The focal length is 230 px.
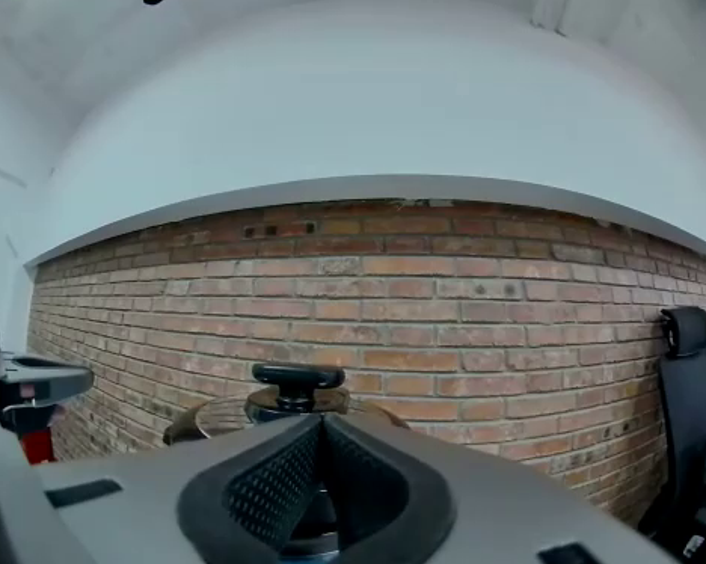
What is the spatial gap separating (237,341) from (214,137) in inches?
25.14

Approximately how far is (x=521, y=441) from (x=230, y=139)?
1.143 meters

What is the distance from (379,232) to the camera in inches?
23.77

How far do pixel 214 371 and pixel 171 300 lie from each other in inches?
11.79

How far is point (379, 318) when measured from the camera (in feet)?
1.770

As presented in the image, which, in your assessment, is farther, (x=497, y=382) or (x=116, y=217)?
(x=116, y=217)

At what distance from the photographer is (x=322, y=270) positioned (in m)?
0.590

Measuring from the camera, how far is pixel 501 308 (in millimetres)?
520

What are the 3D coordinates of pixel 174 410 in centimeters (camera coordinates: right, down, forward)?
(-54.2, 39.1, 50.8)

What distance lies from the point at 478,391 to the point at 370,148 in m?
0.620

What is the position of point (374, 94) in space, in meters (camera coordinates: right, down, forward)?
(0.075, -0.535, 0.566)

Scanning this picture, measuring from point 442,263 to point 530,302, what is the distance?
251mm

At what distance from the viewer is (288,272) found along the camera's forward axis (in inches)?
23.53

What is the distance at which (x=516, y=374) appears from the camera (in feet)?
1.564

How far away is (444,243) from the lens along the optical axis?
57.9cm

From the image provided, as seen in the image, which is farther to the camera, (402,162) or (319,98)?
(319,98)

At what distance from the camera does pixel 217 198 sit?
55.1cm

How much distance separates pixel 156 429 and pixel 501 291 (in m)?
1.105

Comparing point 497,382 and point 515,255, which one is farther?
point 515,255

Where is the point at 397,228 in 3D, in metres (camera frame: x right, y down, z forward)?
(0.118, -0.141, 0.602)

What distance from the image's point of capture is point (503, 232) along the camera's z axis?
1.878 feet
